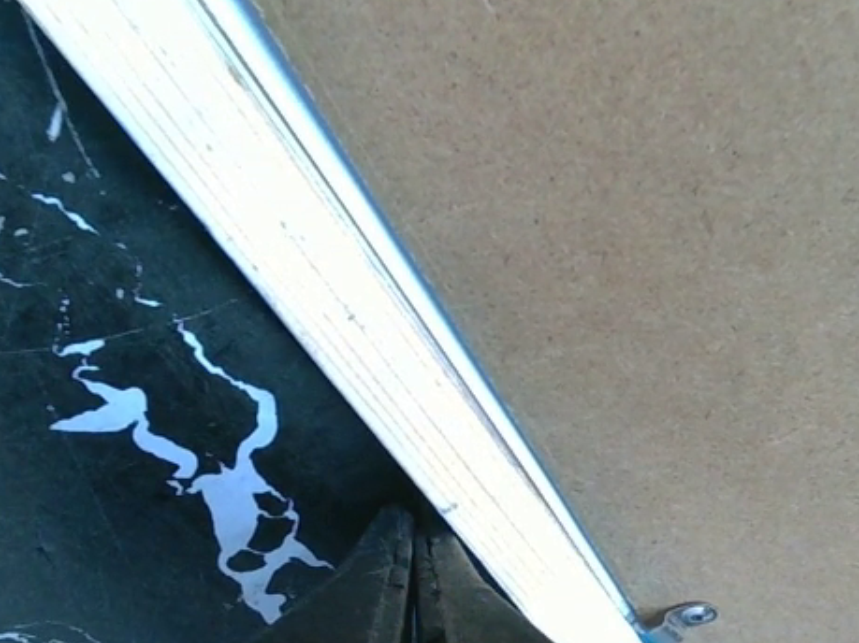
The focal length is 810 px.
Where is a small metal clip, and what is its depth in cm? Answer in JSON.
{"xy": [669, 621], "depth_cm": 18.6}
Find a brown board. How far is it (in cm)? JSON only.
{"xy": [811, 214], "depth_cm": 12.9}
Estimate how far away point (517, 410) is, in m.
0.145
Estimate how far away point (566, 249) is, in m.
0.130
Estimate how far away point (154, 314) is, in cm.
11.8
